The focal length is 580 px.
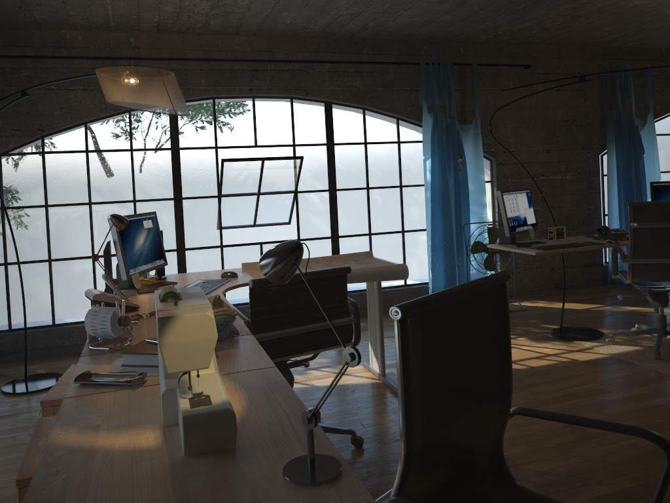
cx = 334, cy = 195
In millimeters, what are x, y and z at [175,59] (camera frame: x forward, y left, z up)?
(4594, 1273, 1076)

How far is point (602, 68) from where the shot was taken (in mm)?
6085

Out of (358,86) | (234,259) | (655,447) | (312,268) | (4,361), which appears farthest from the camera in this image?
(234,259)

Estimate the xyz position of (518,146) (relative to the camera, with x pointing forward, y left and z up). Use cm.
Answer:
(577, -183, 49)

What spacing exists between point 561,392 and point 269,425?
2.53 m

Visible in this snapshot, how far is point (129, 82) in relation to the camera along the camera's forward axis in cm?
277

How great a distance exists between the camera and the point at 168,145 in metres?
19.2

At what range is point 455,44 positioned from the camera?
554 cm

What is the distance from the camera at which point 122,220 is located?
8.83ft

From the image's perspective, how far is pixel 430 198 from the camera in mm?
5310

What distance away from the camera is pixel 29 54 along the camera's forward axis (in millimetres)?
4404

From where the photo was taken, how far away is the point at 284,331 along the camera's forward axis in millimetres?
2453

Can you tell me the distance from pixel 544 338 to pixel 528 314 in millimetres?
767

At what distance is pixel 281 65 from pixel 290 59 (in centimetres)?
9

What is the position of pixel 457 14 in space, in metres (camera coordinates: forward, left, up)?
(4.57, -0.97, 1.43)

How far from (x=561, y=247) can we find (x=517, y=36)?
8.18 feet

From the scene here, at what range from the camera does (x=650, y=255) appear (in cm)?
377

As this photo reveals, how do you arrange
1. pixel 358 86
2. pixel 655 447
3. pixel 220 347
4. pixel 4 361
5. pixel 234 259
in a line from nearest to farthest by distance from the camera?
1. pixel 220 347
2. pixel 655 447
3. pixel 4 361
4. pixel 358 86
5. pixel 234 259

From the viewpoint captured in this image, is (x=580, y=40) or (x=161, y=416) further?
(x=580, y=40)

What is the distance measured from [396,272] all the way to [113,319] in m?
1.73

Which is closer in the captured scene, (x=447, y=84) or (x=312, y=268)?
(x=312, y=268)

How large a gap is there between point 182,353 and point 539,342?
11.8ft

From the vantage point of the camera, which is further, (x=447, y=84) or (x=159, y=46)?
(x=447, y=84)
